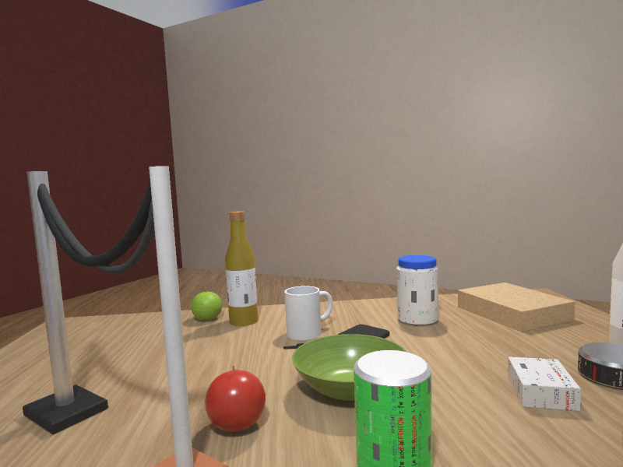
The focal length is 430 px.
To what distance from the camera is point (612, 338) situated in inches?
26.88

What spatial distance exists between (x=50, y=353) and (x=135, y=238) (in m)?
0.252

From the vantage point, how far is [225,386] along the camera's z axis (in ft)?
1.603

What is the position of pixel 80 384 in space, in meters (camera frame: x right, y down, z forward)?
(-0.347, 0.227, 0.643)

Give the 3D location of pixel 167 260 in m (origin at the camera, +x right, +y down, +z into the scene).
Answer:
(-0.130, 0.024, 0.386)

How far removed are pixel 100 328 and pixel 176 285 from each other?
24.00 inches

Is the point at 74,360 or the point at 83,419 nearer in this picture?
the point at 83,419

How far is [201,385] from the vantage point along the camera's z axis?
62.2 cm

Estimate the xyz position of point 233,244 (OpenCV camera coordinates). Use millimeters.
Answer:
(-158, 21, 863)

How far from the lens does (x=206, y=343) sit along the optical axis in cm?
78.4

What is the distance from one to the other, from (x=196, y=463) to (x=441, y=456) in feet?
0.822

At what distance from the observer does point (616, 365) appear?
559 millimetres

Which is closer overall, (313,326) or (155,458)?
(155,458)

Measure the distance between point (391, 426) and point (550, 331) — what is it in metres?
0.527

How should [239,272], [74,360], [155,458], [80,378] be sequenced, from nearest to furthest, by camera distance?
[155,458] < [80,378] < [74,360] < [239,272]

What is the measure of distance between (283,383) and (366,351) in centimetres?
13.5

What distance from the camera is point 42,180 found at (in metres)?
0.518

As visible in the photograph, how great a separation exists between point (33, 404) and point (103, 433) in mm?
125

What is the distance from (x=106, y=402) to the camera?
564mm

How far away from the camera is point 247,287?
86.5 centimetres

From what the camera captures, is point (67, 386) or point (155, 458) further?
point (67, 386)

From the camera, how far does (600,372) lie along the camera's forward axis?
1.872 ft

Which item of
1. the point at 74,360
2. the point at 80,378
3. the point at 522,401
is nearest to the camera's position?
the point at 522,401
